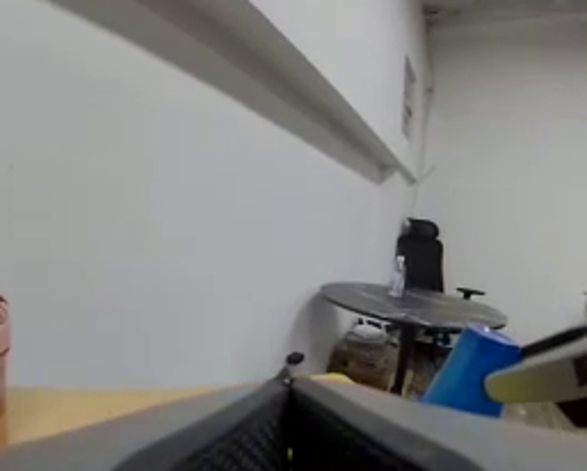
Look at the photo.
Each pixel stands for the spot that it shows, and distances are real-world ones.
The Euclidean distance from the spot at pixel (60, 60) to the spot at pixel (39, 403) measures 21.4 inches.
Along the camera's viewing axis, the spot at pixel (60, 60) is 19.0 inches out.
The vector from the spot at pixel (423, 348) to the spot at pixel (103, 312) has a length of 100.0 inches.
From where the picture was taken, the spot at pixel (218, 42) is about 32.0 inches away.
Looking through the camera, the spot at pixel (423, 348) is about 102.7 inches away.
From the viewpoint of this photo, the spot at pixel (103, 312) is 25.3 inches away.
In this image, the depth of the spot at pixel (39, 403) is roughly 12.7 inches.
